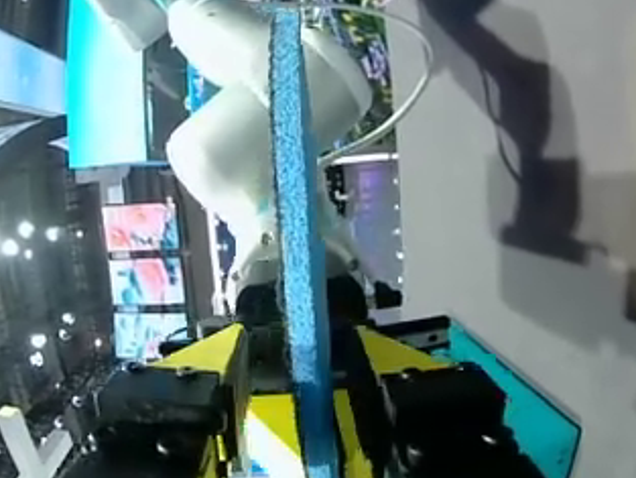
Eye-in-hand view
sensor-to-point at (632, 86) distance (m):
0.25
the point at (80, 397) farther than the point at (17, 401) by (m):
1.48
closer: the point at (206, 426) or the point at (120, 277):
point at (206, 426)
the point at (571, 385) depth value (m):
0.36
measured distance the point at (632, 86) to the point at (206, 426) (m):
0.34
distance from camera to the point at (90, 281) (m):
6.39
